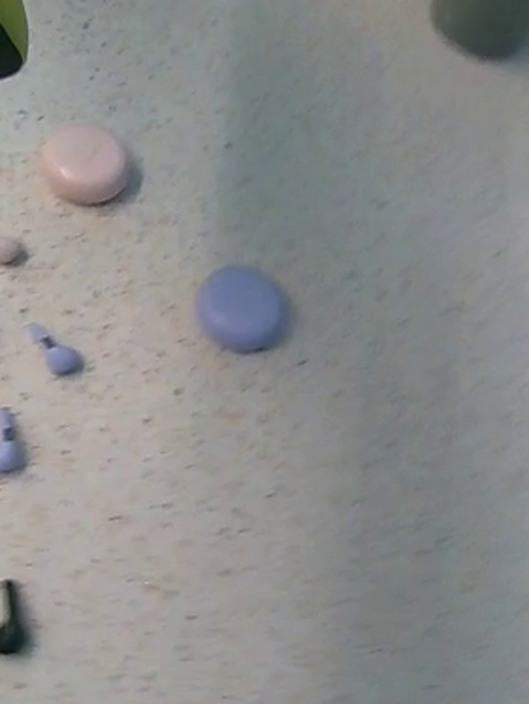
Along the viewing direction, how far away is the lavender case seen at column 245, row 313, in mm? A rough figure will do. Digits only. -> 400
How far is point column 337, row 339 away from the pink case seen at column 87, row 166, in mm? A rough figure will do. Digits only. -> 171
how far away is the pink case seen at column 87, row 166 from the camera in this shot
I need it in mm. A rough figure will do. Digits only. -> 421
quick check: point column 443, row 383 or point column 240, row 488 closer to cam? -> point column 240, row 488
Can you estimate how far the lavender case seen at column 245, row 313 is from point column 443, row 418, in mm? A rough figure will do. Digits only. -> 131
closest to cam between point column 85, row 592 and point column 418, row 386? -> point column 85, row 592
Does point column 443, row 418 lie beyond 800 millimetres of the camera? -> no
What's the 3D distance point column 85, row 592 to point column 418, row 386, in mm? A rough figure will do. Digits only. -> 220
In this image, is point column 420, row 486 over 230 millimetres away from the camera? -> yes
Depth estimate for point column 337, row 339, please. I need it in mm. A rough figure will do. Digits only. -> 432
